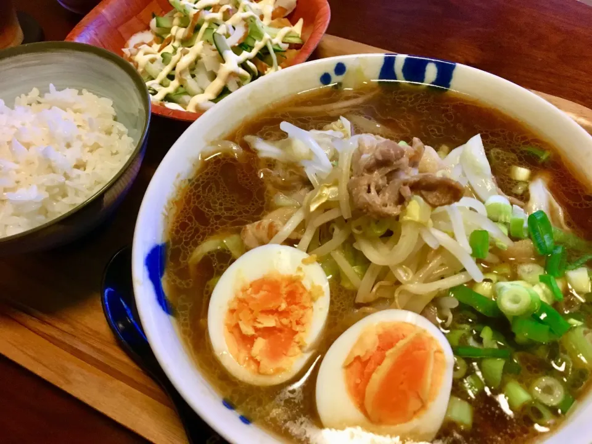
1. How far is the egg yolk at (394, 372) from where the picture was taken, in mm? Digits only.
213
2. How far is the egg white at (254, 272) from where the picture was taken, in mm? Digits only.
237
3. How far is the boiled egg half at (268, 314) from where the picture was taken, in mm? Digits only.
227
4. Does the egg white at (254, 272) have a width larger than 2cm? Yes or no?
Yes.
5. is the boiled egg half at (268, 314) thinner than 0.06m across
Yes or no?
Yes.
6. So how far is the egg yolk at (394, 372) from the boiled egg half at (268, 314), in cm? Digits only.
4.9
